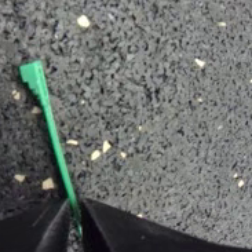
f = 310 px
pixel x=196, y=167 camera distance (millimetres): 139
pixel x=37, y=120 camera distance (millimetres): 104
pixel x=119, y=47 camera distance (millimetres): 114
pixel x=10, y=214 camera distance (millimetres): 103
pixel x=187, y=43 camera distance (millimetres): 128
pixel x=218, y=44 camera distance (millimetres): 136
